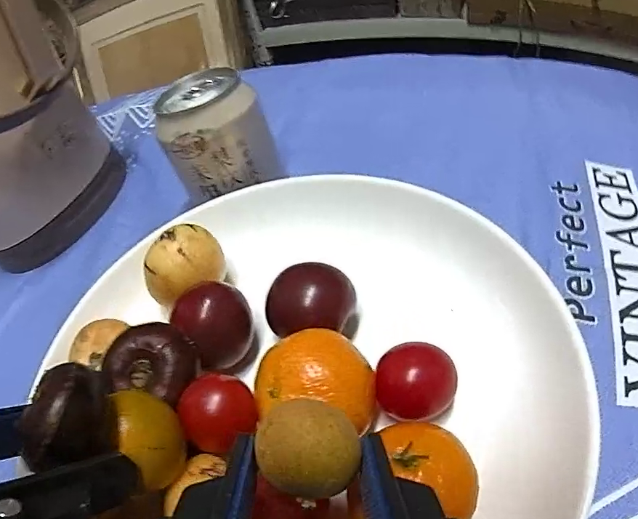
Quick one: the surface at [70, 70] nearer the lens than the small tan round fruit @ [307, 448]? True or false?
false

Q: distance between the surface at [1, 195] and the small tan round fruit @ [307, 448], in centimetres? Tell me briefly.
Best guess: 31.6 centimeters.

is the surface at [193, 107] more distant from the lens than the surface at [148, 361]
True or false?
true

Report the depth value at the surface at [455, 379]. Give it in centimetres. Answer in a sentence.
The surface at [455, 379] sits about 16.0 centimeters away.

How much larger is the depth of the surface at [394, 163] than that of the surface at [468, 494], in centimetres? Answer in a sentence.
Depth difference is 16.8 centimeters.

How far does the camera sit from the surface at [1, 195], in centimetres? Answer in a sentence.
It's roughly 27.9 centimeters from the lens.

